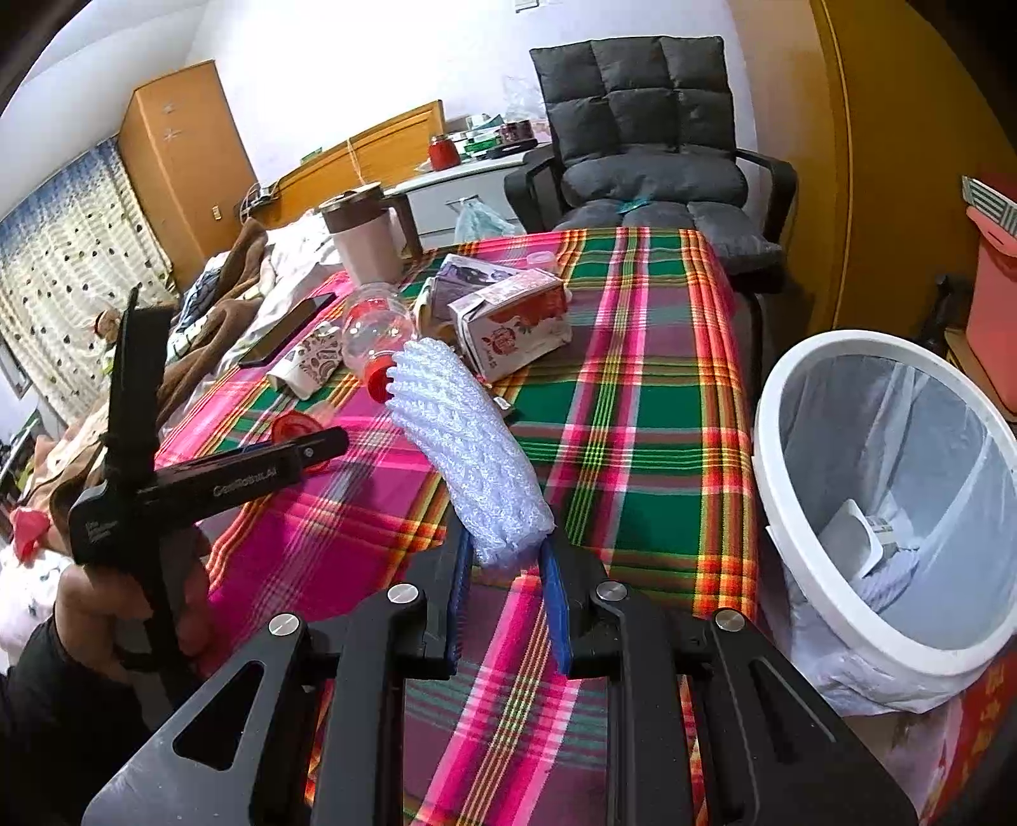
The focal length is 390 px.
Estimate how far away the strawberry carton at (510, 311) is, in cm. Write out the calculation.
Physical size ≈ 5.7 cm
Edge pixels: (498, 283), (531, 361)
Size in the image = √((531 - 498)² + (361 - 283)²) = 85 px
Depth = focal length · physical size / size in the image = 390 · 5.7 / 85 = 26.2 cm
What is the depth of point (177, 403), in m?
0.588
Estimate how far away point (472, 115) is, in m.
1.072
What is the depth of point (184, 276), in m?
1.747
